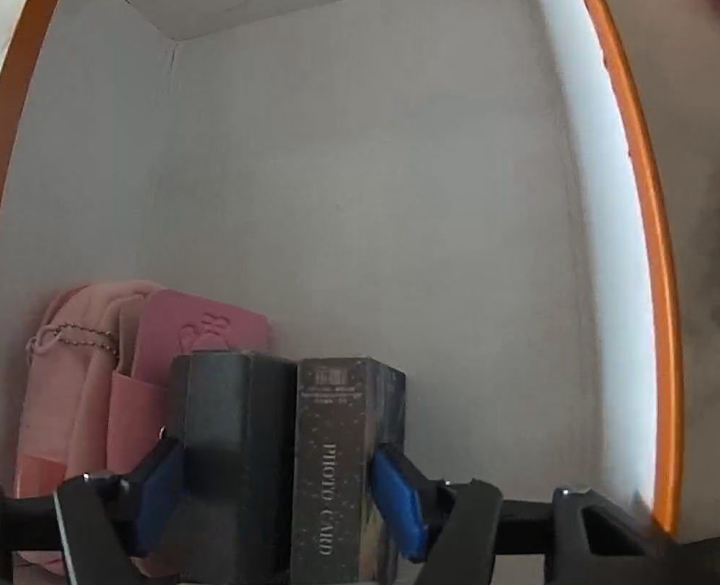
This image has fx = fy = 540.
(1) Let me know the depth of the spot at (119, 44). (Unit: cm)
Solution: The range from the camera to the spot at (119, 44) is 25.1 cm.
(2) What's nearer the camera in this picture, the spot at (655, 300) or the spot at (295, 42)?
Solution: In the comparison between the spot at (655, 300) and the spot at (295, 42), the closer to the camera is the spot at (655, 300).
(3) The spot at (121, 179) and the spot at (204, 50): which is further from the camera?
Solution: Between the spot at (204, 50) and the spot at (121, 179), the one that lies farther from the camera is the spot at (204, 50).
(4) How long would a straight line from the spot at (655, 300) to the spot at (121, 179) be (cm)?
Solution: The segment joining the spot at (655, 300) and the spot at (121, 179) has a length of 24.4 cm.
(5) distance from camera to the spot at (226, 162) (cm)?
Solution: As far as I can tell, the spot at (226, 162) is 27.2 cm from the camera.
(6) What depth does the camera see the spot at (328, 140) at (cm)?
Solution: The z-distance from the camera to the spot at (328, 140) is 25.7 cm.
